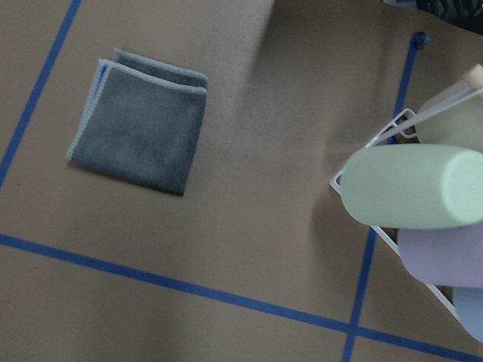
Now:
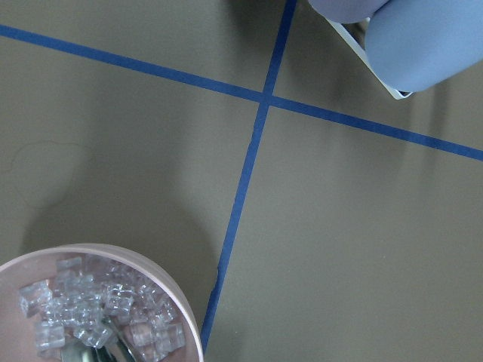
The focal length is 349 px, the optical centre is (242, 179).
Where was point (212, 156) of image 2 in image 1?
out of view
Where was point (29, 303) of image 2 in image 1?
out of view
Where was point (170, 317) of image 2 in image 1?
out of view
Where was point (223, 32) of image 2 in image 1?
[314, 269]
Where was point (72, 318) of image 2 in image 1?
out of view
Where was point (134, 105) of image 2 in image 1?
[232, 339]
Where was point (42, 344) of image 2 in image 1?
out of view
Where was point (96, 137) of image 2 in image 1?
out of view
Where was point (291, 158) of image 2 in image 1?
out of view
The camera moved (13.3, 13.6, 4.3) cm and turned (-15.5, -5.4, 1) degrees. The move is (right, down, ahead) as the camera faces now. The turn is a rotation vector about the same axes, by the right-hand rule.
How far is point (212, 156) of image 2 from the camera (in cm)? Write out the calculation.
Same point in image 1: out of view, so can't triangulate
Estimated depth ≈ 35.3 cm
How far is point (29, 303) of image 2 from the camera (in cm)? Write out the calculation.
Same point in image 1: out of view, so can't triangulate
Estimated depth ≈ 32.0 cm
